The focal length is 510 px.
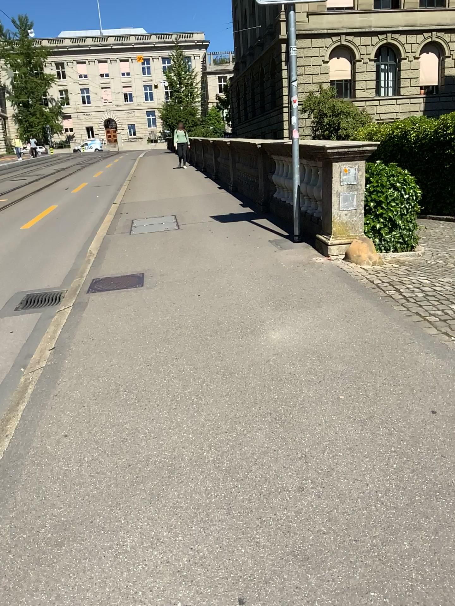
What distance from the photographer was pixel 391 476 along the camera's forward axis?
1935mm

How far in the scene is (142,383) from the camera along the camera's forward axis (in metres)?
2.83

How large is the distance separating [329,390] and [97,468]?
1.19 m

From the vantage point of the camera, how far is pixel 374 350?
9.78 feet

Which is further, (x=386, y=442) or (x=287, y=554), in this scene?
(x=386, y=442)

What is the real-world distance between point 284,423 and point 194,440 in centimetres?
42

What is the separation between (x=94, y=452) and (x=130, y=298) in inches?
85.7

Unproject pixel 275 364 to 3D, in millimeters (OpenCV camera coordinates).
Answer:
(267, 364, 2900)

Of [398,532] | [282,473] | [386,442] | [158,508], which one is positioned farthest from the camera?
[386,442]

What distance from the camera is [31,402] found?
2.73 m

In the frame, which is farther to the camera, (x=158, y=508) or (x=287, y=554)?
(x=158, y=508)

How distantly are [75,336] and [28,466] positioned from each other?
1.49m

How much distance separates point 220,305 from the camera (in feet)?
13.0

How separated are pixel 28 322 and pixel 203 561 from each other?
2936mm

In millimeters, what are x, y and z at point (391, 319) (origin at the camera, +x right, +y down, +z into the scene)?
(1096, 124, 3406)

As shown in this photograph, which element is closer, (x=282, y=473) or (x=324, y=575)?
(x=324, y=575)

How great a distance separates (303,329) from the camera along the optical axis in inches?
133

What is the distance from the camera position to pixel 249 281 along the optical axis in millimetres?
4559

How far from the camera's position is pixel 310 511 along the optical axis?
179 centimetres

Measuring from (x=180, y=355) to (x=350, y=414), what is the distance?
1190mm

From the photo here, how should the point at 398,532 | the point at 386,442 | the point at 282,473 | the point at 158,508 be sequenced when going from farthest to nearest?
the point at 386,442, the point at 282,473, the point at 158,508, the point at 398,532

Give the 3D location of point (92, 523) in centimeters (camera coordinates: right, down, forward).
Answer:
(-49, 81, 184)

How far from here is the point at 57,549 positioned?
1.74m
